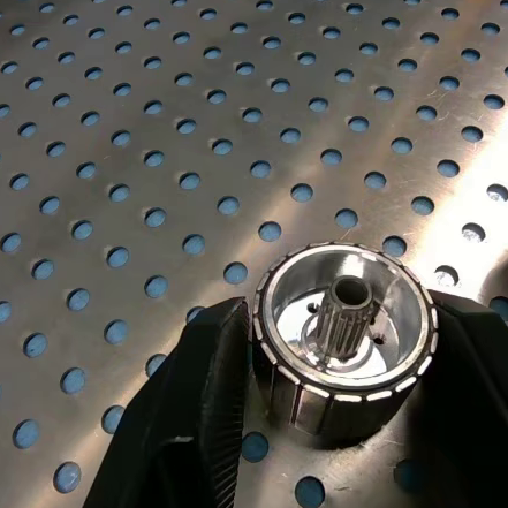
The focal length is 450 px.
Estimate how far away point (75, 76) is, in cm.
16.6
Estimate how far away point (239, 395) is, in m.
0.097
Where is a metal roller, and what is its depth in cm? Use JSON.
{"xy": [343, 333], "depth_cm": 8.5}
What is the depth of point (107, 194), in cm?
13.6
